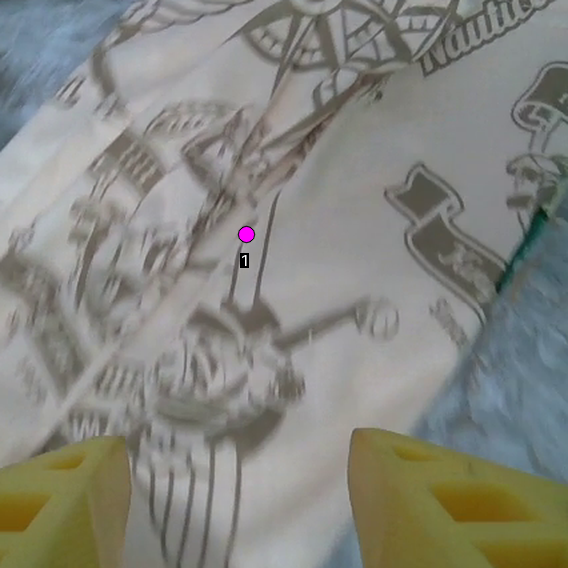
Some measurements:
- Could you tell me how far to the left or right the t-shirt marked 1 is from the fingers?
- Probably 0.2 inches to the right.
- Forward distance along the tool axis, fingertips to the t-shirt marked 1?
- Approx. 5.3 inches.
